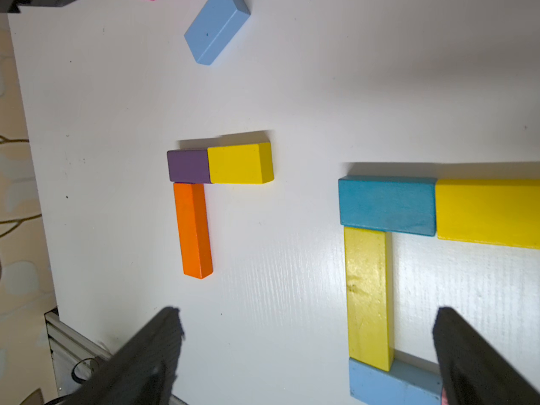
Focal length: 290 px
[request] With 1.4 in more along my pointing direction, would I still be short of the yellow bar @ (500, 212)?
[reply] Yes.
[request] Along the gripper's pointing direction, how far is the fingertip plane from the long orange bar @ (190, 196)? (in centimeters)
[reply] 16.5
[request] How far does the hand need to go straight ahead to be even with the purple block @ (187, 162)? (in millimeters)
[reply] 176
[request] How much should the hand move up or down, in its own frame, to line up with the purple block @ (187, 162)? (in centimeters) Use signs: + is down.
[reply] 2.8
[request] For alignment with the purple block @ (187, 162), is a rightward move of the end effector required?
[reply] No.
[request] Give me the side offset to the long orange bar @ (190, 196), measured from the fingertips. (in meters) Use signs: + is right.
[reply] -0.107
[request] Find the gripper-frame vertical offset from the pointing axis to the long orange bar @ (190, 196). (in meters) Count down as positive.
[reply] 0.056
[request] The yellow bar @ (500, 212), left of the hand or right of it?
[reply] right
